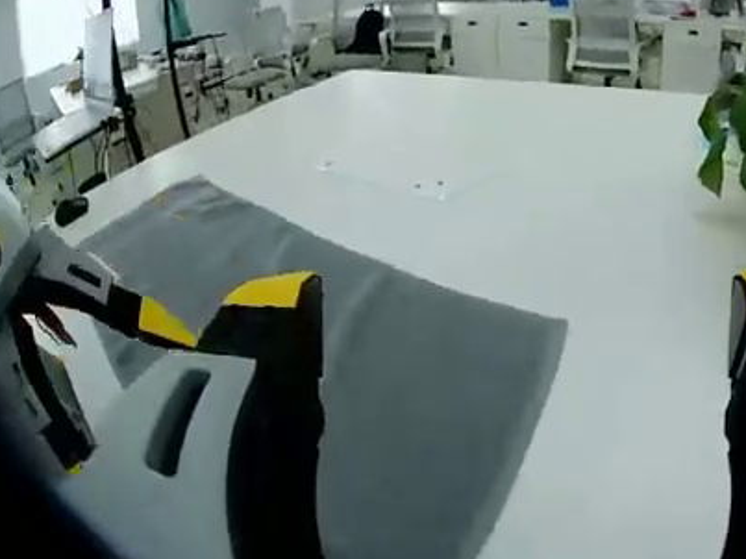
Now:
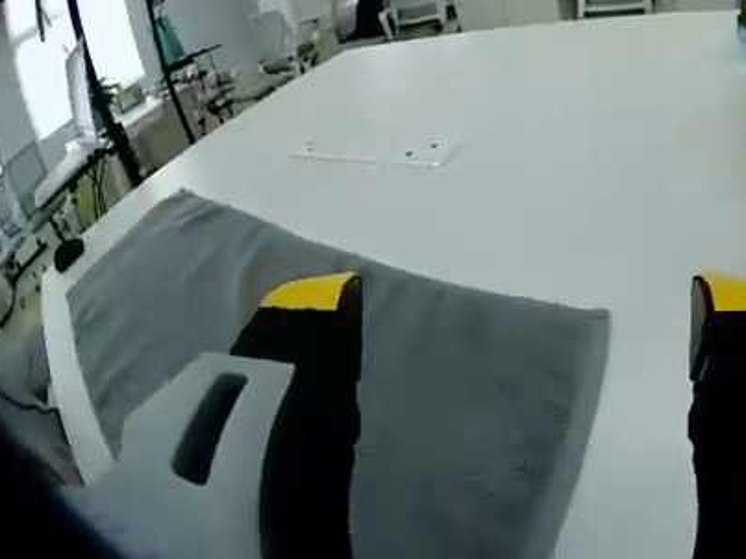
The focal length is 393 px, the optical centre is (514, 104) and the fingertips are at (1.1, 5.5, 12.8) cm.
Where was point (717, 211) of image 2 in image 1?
[654, 267]
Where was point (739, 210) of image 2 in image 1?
[671, 268]
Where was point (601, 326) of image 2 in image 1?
[559, 331]
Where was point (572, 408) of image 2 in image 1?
[529, 394]
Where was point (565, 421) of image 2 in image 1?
[522, 403]
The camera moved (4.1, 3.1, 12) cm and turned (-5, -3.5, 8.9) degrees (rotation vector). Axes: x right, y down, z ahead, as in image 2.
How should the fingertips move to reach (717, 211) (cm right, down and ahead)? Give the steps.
Match in image 1: (654, 267)
Lens distortion: too large to triangulate
Depth by eye ≈ 28.1 cm
Right of the camera ≈ 16.6 cm
Down from the camera ≈ 8.8 cm
Offset = (right, down, depth) − fingertips = (16.6, 8.8, 28.1) − (1.1, 5.5, 12.8) = (15.5, 3.3, 15.3) cm
Would the fingertips close on that exact spot? no
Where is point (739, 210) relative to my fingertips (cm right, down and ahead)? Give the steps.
Match in image 1: (671, 268)
Lens distortion: too large to triangulate
Depth by eye ≈ 27.5 cm
Right of the camera ≈ 18.5 cm
Down from the camera ≈ 8.7 cm
Offset = (right, down, depth) − fingertips = (18.5, 8.7, 27.5) − (1.1, 5.5, 12.8) = (17.4, 3.2, 14.7) cm
Would the fingertips close on that exact spot? no
